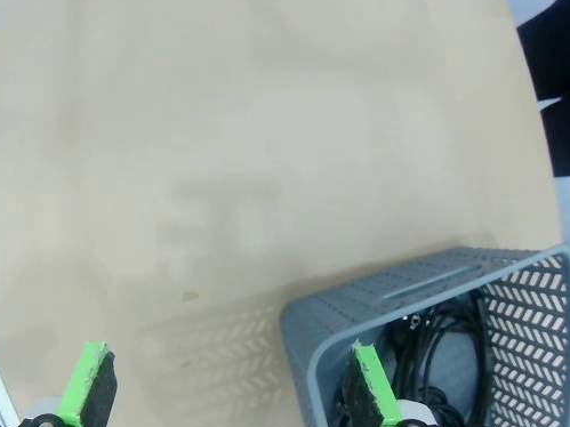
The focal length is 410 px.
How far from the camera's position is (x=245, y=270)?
0.334 m

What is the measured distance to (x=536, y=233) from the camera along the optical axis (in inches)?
15.62

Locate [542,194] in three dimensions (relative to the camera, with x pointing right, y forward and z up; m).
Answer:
(0.284, 0.398, 0.025)

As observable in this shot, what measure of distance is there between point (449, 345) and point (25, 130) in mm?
434

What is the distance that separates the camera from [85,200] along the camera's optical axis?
0.307 meters

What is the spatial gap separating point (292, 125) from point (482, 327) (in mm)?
268

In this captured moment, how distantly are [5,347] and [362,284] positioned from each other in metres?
0.314

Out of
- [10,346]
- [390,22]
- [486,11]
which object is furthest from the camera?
[486,11]

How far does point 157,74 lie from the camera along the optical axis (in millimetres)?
319

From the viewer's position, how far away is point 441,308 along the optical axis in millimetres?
358

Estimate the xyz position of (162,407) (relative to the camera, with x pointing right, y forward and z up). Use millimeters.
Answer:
(-104, 319, -166)

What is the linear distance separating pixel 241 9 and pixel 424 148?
206 millimetres

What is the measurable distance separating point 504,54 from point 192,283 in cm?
39.7

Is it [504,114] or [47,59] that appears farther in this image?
[504,114]

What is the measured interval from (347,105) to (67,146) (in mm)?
239

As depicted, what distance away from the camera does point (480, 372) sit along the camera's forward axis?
0.378 meters

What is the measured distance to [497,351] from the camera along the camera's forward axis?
14.38 inches

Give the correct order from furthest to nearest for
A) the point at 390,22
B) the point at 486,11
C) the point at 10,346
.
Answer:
the point at 486,11 > the point at 390,22 > the point at 10,346

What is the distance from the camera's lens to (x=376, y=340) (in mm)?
350

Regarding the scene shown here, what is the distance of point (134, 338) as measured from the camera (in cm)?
31.5

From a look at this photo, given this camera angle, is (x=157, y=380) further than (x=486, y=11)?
No

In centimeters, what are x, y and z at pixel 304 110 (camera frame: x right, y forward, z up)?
(1.7, 34.3, 8.7)
